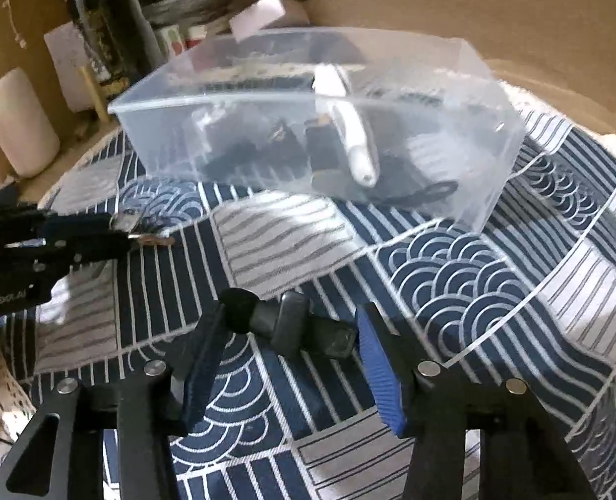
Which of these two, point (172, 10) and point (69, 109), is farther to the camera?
point (69, 109)

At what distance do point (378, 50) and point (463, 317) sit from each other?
23.9 cm

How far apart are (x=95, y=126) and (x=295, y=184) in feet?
1.19

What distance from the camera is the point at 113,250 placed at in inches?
6.36

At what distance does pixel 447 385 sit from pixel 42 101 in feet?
1.73

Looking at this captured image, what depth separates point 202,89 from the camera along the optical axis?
0.872 ft

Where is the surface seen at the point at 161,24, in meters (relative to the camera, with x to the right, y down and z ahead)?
(-0.166, -0.262, 0.252)

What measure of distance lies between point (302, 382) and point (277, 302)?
0.139 feet

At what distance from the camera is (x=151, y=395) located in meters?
0.06

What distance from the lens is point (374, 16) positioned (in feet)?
0.91

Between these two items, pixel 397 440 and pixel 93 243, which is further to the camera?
pixel 93 243

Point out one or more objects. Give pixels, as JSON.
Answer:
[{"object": "white roll", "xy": [18, 125]}, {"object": "clear plastic box", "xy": [318, 120]}]

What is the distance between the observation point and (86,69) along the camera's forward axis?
27.6 cm

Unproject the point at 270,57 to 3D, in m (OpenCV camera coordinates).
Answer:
(-0.037, -0.199, 0.270)

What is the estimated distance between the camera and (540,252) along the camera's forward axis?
0.15 m

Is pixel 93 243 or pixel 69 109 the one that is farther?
pixel 69 109

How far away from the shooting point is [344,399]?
0.12 meters

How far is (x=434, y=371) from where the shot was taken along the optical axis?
0.248ft
